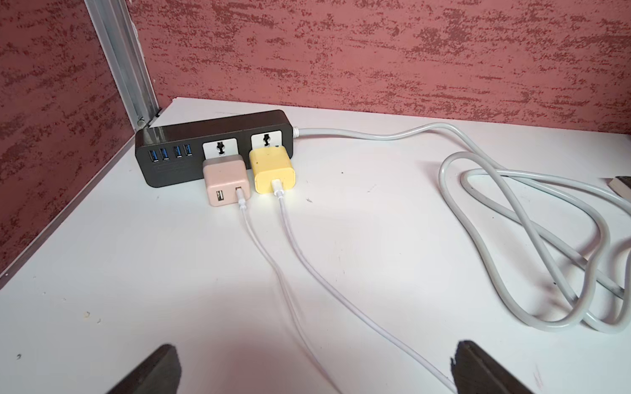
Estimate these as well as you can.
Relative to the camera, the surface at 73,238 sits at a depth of 9.8 inches.
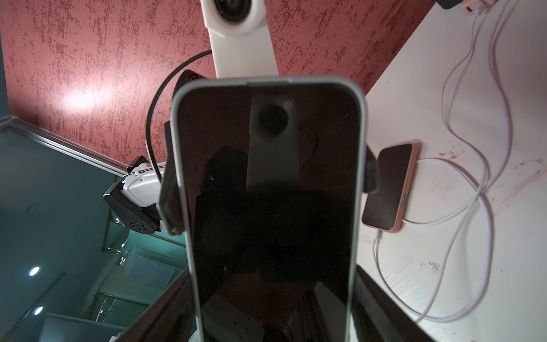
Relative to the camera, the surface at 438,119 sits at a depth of 12.5 inches.
